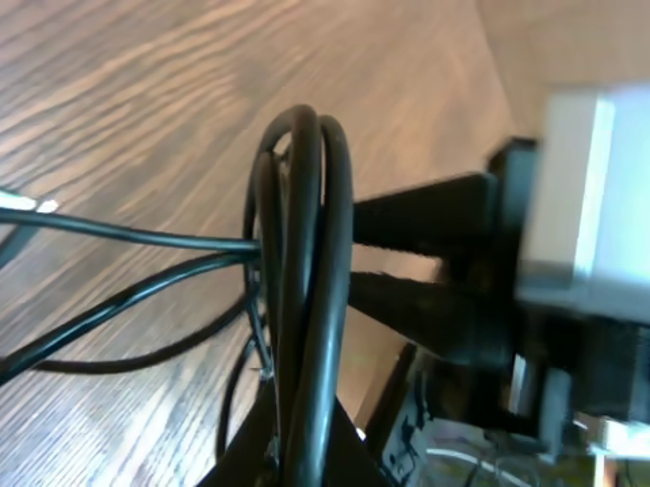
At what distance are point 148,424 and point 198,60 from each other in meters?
0.237

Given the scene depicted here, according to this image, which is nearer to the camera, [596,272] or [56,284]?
[596,272]

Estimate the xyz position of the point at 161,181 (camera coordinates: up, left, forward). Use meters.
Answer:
(0.039, 0.102, 0.271)

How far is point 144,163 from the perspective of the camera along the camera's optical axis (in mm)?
262

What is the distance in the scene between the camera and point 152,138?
0.876ft

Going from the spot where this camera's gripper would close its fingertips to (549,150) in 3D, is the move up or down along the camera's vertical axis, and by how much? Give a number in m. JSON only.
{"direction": "up", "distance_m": 0.051}

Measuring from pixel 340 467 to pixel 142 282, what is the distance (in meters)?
0.217

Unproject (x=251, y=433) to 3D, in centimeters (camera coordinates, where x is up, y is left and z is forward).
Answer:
(-2.9, 1.1, 6.7)

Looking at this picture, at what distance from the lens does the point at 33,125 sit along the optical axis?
8.53 inches

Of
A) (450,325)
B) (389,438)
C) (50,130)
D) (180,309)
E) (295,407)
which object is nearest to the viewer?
(295,407)

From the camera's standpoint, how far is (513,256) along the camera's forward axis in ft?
0.435

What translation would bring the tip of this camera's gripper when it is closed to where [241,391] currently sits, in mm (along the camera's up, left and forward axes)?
(-71, 54, 214)

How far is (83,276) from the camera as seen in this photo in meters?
0.232

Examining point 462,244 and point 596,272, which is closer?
point 596,272

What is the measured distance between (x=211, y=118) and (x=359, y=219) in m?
0.193

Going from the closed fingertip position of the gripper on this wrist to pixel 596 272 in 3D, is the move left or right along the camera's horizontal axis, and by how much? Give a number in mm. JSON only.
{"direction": "right", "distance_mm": 52}

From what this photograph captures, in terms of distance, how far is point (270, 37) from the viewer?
1.146 feet

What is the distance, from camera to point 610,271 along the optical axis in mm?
77

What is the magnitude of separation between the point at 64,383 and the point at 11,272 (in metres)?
0.063

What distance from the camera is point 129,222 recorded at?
25.3cm

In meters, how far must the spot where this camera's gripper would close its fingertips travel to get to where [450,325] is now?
0.058

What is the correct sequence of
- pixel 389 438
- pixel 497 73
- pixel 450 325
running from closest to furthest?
pixel 450 325 → pixel 389 438 → pixel 497 73

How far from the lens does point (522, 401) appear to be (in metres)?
0.136

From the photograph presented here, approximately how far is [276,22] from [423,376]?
0.351 meters

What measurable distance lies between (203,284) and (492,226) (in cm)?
20.5

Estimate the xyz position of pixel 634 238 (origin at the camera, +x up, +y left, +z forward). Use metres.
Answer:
(0.001, -0.052, 0.076)
